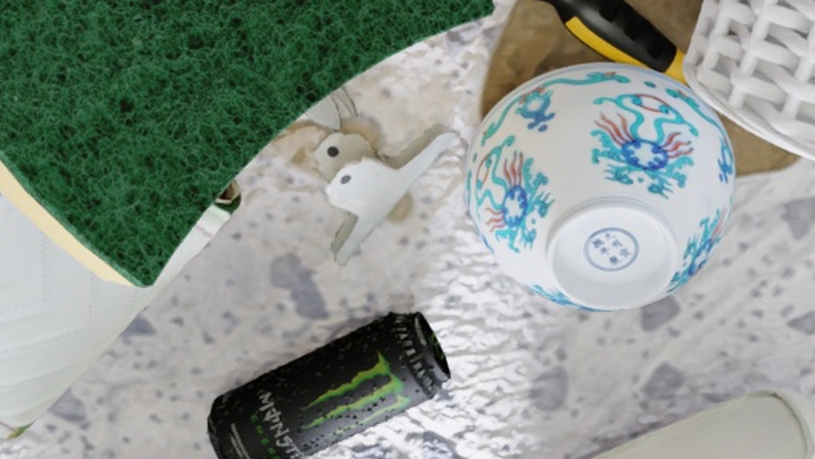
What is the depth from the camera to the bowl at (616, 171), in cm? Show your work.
Edges: (464, 186), (734, 186)
Real span across the line of sight ≈ 14.1 cm
Span in the image = 734 − 464 = 270 px
Focal length ≈ 1470 px
Depth = focal length × real span ÷ span in the image = 1470 × 14.1 ÷ 270 = 76.8 cm
